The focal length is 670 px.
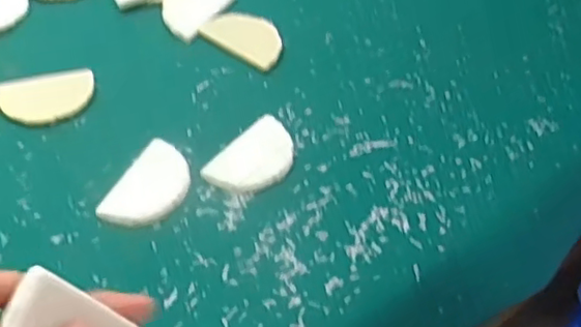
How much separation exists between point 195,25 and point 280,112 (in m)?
0.111

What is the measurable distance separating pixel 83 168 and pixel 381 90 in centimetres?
22.7

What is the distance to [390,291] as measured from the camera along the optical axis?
0.412 m

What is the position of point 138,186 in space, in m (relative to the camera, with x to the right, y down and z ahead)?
(-0.102, 0.016, 0.450)

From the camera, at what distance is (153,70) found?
1.690 ft

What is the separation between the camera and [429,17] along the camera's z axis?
0.557 meters

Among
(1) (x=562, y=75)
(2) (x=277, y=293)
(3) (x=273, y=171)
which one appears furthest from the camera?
(1) (x=562, y=75)

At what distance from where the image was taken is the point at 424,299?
0.420 metres

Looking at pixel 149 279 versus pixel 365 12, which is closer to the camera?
pixel 149 279

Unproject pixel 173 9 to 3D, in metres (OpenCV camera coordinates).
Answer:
(-0.096, -0.126, 0.548)

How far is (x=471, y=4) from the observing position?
1.867 ft

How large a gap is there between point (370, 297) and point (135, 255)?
0.149m

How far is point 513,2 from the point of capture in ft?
1.888

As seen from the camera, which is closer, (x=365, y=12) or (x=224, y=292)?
(x=224, y=292)

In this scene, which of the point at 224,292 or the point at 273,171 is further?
the point at 273,171

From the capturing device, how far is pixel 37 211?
17.16 inches

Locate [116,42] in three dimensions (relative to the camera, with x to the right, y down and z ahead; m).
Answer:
(-0.138, -0.096, 0.529)

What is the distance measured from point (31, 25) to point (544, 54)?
16.33 inches

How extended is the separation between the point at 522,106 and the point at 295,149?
179 mm

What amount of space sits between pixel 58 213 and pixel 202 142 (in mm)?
107

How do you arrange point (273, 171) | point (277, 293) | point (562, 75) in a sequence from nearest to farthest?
point (277, 293) < point (273, 171) < point (562, 75)

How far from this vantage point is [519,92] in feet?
1.684

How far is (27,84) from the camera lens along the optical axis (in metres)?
0.498
